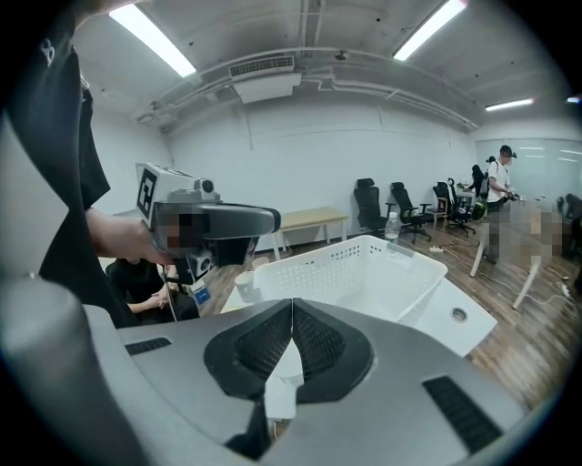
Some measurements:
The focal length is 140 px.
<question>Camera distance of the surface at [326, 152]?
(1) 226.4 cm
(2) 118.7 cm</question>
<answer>(1)</answer>
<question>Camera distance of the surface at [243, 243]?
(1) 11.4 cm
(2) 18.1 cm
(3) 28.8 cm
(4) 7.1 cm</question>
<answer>(2)</answer>
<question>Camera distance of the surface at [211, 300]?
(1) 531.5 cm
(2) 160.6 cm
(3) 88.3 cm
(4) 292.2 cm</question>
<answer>(2)</answer>
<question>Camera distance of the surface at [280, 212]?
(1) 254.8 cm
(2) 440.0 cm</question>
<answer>(1)</answer>
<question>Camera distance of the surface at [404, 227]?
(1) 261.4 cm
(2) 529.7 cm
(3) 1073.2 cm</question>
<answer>(1)</answer>
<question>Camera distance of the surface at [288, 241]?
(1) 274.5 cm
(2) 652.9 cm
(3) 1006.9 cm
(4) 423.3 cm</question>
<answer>(1)</answer>
